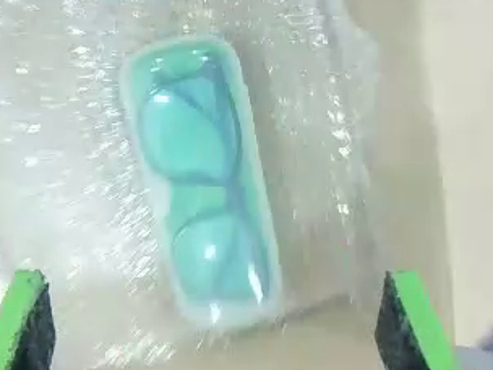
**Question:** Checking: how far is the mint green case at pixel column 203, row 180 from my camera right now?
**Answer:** ~0.290 m

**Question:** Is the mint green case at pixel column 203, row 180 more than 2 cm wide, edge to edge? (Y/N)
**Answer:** Y

